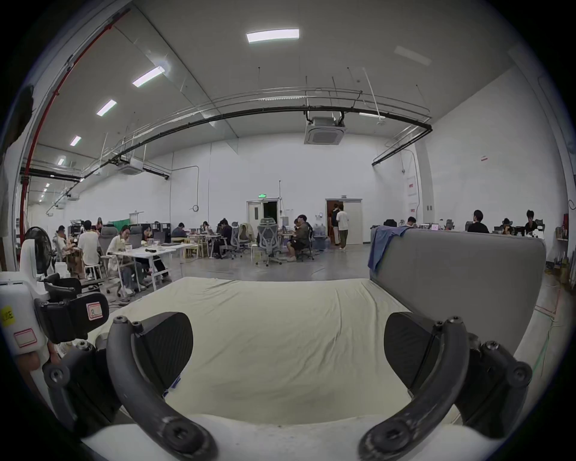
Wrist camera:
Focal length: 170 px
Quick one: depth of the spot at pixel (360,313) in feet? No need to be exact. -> About 3 ft
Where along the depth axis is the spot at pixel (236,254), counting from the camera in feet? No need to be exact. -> About 19 ft
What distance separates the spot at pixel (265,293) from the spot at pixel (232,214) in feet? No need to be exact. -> About 23 ft
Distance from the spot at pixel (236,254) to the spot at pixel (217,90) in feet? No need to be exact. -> About 18 ft
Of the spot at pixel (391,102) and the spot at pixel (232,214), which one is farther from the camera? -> The spot at pixel (232,214)
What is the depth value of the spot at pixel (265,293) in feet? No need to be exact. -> About 4 ft
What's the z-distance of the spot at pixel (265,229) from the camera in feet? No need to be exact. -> About 14 ft
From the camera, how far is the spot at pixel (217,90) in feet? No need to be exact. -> About 13 ft
